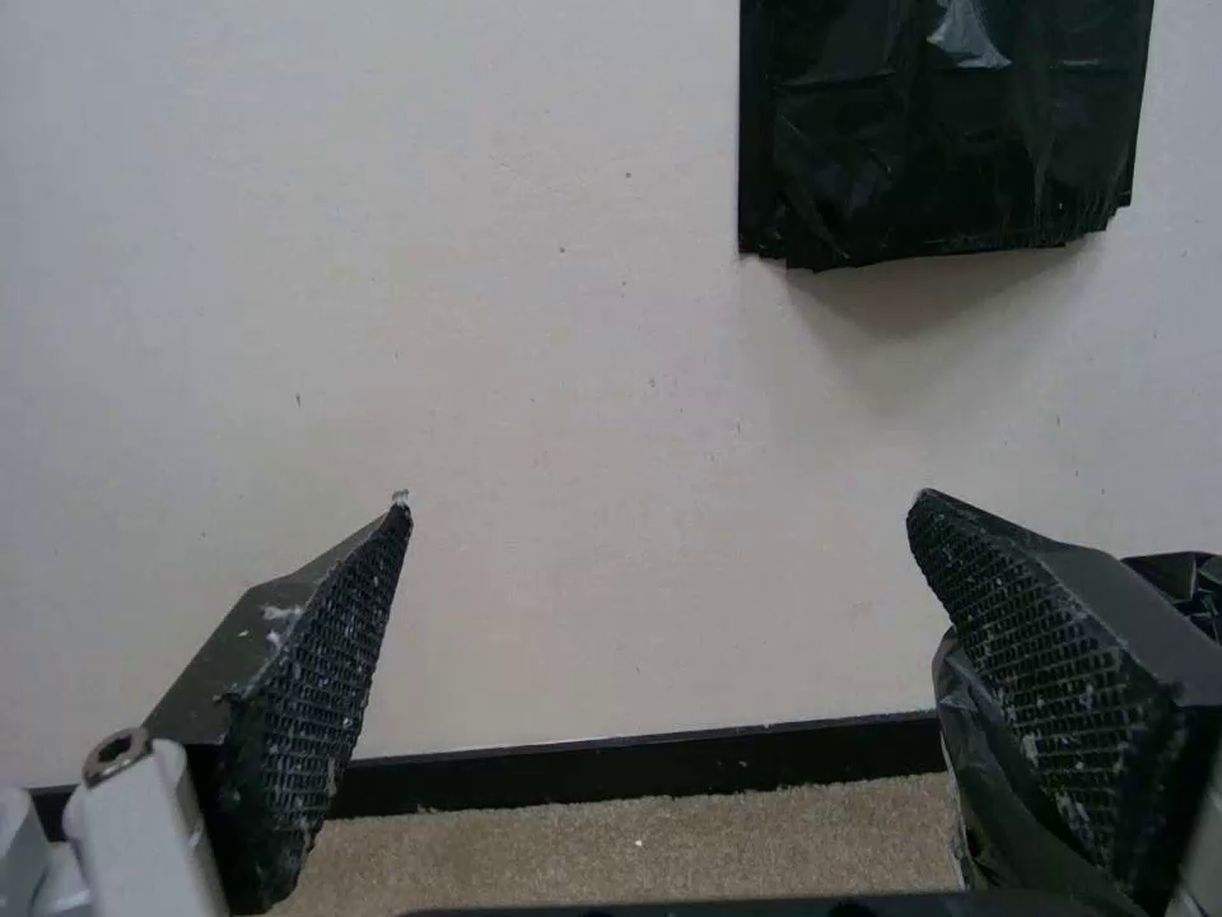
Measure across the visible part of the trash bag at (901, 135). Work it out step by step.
Real size ~ 30.5 cm
Edges: (740, 135), (1136, 135)
Size in the image = 1136 - 740 = 396 px
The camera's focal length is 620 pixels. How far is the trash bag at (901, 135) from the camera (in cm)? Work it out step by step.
Depth = focal length * real size / size in the image = 620 * 30.5 / 396 = 47.8 cm
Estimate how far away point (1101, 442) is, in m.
0.546
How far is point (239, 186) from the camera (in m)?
0.541
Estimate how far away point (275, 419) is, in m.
0.584
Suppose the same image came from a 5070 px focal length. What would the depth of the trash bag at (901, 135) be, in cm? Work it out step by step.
Depth = focal length * real size / size in the image = 5070 * 30.5 / 396 = 390.5 cm
